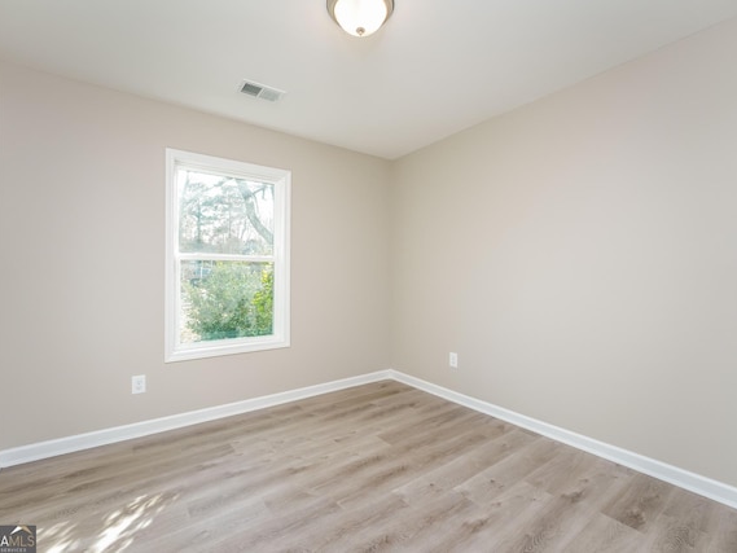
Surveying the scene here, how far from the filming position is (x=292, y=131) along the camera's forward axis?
3217 millimetres

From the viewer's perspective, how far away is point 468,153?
10.4 ft

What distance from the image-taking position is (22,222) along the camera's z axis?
2197 mm

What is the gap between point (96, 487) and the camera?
1958mm

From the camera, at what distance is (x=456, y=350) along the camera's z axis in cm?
331

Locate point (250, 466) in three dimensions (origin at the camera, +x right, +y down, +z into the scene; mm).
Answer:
(-747, 1208, 2184)

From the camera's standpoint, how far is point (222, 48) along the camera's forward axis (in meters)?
2.06

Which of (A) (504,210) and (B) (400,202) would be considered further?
(B) (400,202)

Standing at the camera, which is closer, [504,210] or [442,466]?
[442,466]

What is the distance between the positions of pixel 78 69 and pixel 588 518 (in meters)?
3.98

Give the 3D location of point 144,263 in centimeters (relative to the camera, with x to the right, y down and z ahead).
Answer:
(-169, -10, 260)

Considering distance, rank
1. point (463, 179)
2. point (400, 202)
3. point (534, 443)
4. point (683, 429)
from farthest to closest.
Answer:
1. point (400, 202)
2. point (463, 179)
3. point (534, 443)
4. point (683, 429)

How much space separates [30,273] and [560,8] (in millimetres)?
3461

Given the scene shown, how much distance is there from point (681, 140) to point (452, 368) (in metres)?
2.37

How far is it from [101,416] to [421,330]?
2.79m

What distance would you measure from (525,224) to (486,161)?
69 cm

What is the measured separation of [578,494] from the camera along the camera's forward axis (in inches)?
75.7

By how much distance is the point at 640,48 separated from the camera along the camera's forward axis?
206cm

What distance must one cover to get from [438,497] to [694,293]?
184 centimetres

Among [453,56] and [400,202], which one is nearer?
[453,56]

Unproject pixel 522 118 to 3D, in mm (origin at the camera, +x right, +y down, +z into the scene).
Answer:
(1234, -1265, 2760)

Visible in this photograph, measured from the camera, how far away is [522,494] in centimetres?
193

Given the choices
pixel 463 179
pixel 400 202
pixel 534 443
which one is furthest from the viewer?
pixel 400 202
